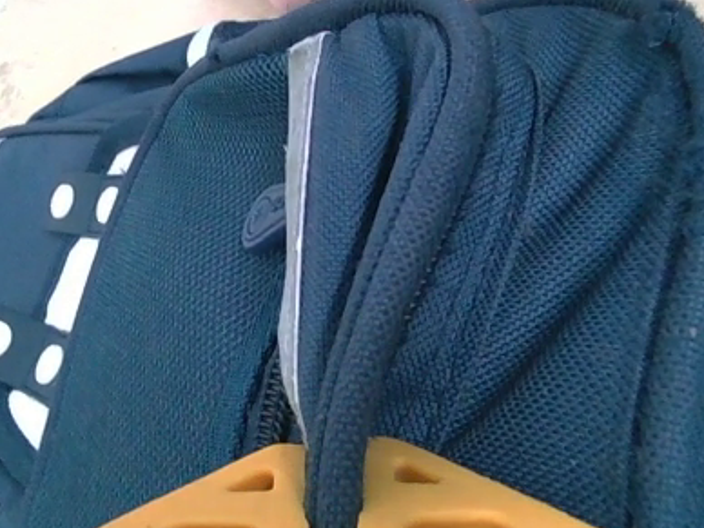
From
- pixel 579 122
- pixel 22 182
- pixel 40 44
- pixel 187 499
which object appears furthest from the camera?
pixel 40 44

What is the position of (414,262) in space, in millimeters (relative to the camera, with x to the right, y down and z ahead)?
(7, 0, 81)

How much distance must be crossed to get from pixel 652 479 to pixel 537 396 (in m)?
0.016

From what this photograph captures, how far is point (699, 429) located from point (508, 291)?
0.027 metres

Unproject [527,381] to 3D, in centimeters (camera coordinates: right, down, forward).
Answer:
(2.2, 1.5, 9.3)

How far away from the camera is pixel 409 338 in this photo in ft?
0.302

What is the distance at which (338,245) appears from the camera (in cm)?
9.0

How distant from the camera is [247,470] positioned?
83mm

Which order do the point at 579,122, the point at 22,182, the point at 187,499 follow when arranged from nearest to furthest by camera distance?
the point at 187,499 → the point at 579,122 → the point at 22,182

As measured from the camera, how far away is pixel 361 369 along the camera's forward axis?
2.99 inches

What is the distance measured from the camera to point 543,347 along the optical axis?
94 mm

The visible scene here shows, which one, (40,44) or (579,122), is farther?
(40,44)

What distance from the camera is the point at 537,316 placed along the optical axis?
9.5cm

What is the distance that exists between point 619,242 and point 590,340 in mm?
15

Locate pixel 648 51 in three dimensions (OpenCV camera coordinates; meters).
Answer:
(0.047, -0.034, 0.111)

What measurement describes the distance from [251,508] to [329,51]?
6.8 centimetres

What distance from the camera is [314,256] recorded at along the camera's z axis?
9.2cm

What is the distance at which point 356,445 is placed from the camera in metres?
0.074

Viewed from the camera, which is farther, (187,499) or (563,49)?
(563,49)

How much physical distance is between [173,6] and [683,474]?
44.6cm

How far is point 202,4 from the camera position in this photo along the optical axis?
44.1 centimetres

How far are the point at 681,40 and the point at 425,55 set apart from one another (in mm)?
43
